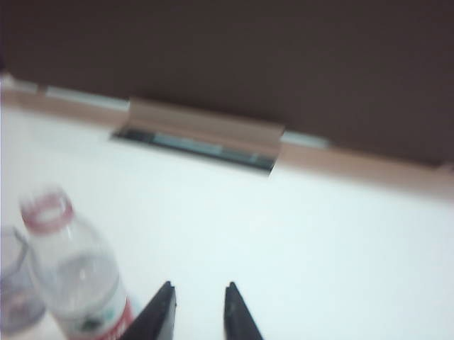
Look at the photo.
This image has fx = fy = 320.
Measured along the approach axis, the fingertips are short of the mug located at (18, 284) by 6.2 in.
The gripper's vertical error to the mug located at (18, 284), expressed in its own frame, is 7.8 in down.
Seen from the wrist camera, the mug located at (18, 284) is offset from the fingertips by 8.5 in to the left.
